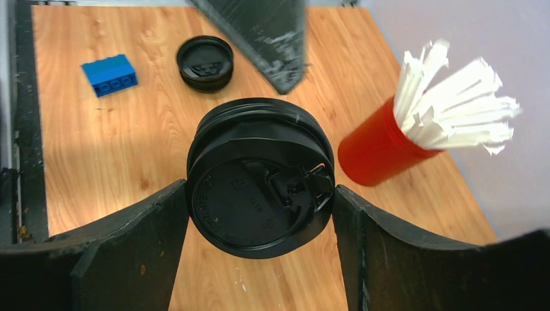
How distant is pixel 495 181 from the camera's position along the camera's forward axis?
0.524 metres

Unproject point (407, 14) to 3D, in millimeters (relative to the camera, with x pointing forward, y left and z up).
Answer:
(621, -305, 314)

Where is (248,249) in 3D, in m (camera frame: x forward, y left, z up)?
(0.142, 0.012, -0.049)

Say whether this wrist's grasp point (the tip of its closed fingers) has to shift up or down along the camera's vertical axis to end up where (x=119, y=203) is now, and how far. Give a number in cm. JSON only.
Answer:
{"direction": "down", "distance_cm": 4.9}

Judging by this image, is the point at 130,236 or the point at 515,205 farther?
the point at 515,205

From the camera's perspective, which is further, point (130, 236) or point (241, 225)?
point (241, 225)

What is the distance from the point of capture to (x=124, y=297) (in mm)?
82

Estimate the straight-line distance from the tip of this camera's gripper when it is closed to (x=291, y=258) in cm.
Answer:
29.4

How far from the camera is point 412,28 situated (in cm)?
61.7

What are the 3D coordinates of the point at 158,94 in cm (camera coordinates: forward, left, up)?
(45.4, 18.6, 9.8)

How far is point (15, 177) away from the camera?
1.171 ft

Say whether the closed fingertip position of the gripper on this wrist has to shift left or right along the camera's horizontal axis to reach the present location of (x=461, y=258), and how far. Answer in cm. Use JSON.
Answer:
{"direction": "right", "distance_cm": 3.7}

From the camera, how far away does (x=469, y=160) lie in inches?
22.10

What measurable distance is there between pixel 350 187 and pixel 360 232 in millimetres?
407

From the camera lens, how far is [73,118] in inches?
15.76

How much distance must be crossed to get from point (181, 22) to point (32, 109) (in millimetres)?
286

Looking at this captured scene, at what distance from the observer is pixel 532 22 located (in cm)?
43.5

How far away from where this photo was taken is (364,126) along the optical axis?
17.45 inches

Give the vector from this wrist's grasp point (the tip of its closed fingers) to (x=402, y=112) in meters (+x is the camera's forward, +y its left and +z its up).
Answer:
(0.217, -0.178, 0.073)

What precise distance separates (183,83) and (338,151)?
0.297 meters

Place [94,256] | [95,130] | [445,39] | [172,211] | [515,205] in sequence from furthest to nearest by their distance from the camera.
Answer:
[445,39] > [515,205] > [95,130] > [172,211] > [94,256]

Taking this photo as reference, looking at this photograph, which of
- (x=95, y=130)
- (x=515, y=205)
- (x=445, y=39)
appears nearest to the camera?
(x=95, y=130)

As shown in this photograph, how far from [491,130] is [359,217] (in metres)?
0.299

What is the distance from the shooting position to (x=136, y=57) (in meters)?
0.470

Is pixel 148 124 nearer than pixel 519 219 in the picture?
Yes

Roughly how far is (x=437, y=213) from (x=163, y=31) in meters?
0.610
